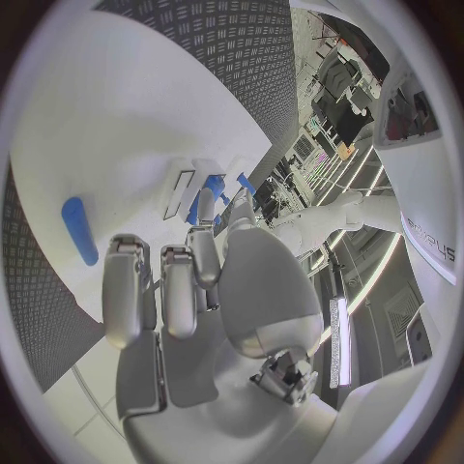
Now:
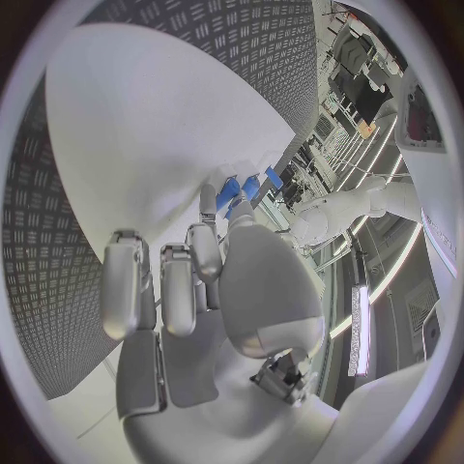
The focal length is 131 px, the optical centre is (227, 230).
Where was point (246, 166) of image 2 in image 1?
[211, 166]
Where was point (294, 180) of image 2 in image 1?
[273, 196]
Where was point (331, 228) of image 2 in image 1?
[305, 242]
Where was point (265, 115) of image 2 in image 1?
[231, 112]
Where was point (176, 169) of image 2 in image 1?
[124, 152]
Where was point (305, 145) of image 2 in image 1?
[285, 162]
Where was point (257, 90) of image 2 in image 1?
[220, 81]
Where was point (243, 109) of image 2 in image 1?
[202, 98]
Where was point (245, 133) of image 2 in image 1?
[207, 127]
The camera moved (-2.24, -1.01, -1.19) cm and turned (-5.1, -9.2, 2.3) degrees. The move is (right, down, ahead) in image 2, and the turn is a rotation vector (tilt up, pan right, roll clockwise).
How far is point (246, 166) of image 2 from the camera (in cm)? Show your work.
Same point in image 1: (211, 166)
Lens distortion: too large to triangulate
Estimated depth ~ 15.5 cm
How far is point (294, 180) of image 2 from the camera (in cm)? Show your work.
Same point in image 1: (273, 196)
Lens distortion: too large to triangulate
Estimated depth ~ 157.3 cm
